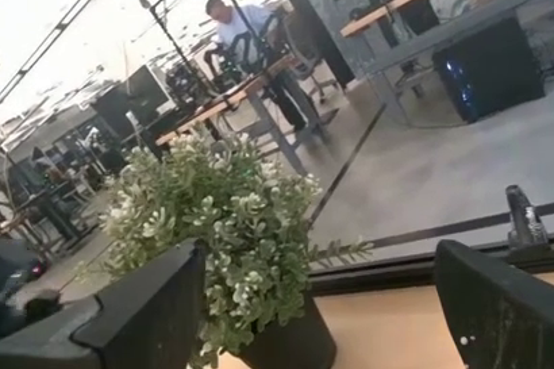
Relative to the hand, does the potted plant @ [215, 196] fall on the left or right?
Pretty sure it's left.
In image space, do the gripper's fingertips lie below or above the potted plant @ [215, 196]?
In the photo, the gripper's fingertips are below the potted plant @ [215, 196].
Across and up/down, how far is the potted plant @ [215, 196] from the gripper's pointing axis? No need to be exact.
The gripper should go 6 cm left and 5 cm down.
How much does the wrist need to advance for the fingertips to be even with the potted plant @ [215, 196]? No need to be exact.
It's 17 cm.
